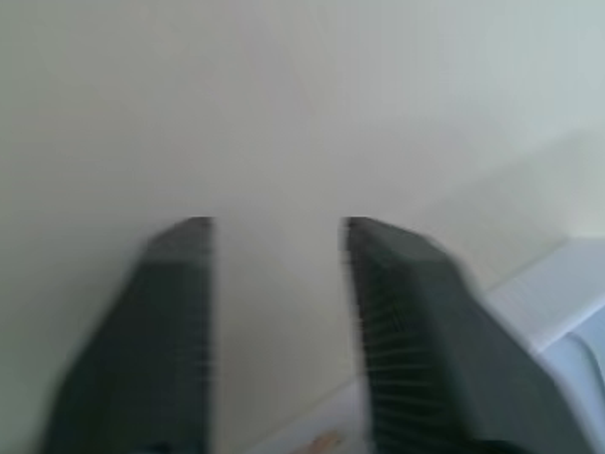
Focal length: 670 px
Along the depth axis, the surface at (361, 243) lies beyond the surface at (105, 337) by 23 millimetres.
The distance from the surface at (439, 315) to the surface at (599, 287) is 60 millimetres.
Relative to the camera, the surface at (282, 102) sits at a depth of 121 millimetres.
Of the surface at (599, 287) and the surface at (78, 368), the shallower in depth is the surface at (78, 368).
